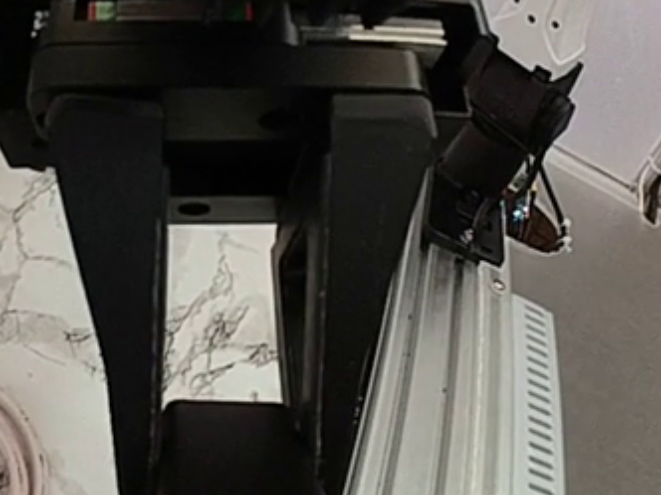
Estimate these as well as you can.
- How much greater is the camera distance to the point at (x=514, y=245) than to the point at (x=126, y=134)? (in millimetres)
- 448 mm
- How much greater is the camera distance to the point at (x=558, y=283) than to the point at (x=642, y=422)? (in millimetres)
- 93 mm
- What's the distance to the point at (x=476, y=352) from the camera position? (in millimetres)
- 430 mm
- How far from the camera would you say the point at (x=610, y=484) is? (in millimetres)
- 386 mm
- If I'm looking through this camera, how far away is the point at (x=413, y=408)? (in millimetres)
- 372 mm
- Checking: how far is the point at (x=558, y=283) from the point at (x=126, y=134)? (in millimetres)
- 488 mm
- How far is the point at (x=413, y=408) located from the point at (x=476, y=352)? (in millimetres)
- 78 mm
